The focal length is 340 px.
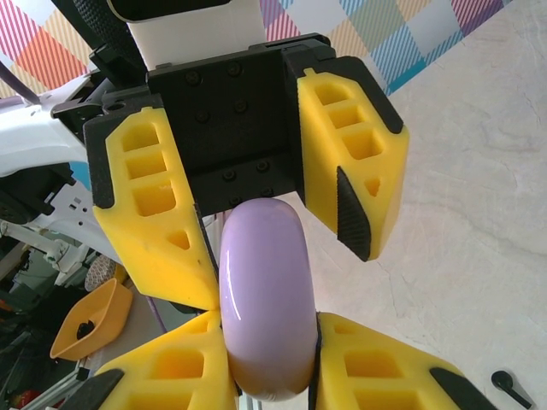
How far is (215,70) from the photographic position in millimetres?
126

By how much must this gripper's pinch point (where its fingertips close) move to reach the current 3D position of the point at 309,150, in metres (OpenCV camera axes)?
(0.013, -0.055, 0.025)

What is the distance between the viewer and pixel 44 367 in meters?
2.58

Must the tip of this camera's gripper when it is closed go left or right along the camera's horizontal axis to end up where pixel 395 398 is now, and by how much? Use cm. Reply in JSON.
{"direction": "right", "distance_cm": 2.0}

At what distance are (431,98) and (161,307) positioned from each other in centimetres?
70.4

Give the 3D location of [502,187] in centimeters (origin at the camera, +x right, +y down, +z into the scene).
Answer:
(28.8, -2.3, 41.0)

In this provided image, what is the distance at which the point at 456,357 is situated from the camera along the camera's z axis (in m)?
0.34

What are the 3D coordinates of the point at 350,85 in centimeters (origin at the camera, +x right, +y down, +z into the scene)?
(2.7, -4.0, 11.2)

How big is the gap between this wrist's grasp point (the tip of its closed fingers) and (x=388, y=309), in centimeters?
36.3

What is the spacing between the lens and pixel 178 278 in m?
0.09

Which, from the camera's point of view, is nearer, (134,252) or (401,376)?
(401,376)

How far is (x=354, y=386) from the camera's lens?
0.06 meters

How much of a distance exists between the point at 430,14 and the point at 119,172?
77.5cm

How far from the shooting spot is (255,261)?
2.76 inches

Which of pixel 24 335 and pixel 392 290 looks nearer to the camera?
pixel 392 290

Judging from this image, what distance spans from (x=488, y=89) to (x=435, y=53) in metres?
0.24

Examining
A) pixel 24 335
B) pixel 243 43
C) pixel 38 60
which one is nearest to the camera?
pixel 243 43

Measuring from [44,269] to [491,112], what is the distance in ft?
12.70

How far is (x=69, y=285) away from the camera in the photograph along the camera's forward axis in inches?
53.26

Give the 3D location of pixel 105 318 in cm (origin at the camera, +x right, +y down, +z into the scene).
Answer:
(-38.4, 26.3, 78.1)

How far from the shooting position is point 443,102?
0.57 metres

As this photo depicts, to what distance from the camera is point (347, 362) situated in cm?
6.6

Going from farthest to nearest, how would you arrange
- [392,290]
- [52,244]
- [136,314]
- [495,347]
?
[52,244]
[136,314]
[392,290]
[495,347]

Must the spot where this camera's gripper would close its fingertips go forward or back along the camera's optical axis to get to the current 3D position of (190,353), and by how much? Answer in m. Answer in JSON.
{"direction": "back", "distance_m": 0.023}

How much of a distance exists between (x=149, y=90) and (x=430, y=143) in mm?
509

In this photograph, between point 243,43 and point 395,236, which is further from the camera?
point 395,236
